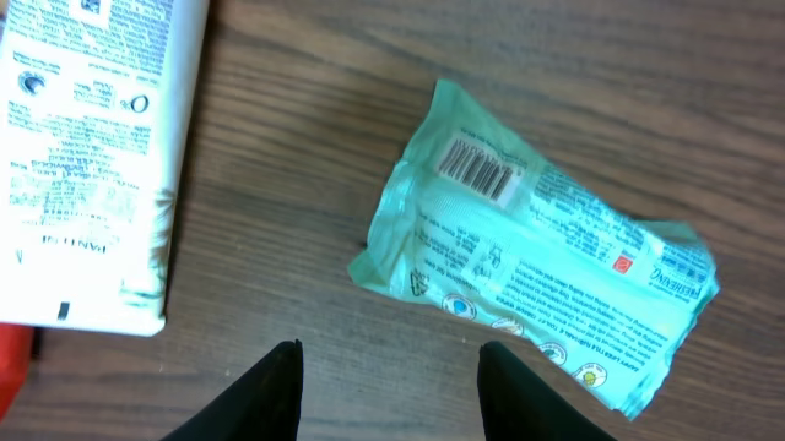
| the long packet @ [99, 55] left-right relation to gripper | left |
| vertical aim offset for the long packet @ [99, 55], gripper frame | 67 millimeters up |
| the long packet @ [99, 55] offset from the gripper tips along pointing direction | 57 millimeters |
